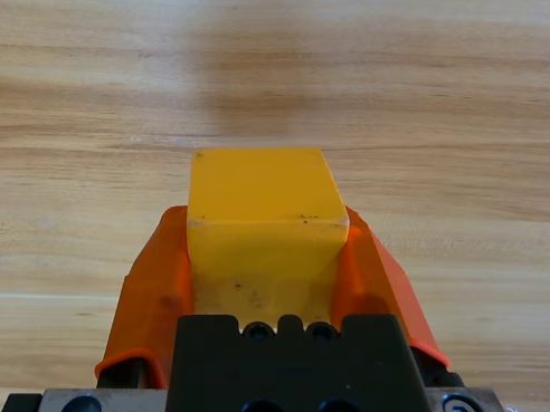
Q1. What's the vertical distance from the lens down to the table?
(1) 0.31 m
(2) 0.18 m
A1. (2)

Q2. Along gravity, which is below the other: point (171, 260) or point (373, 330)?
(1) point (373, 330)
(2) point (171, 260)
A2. (2)

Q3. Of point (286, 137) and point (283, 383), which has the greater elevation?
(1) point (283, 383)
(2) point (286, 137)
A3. (1)

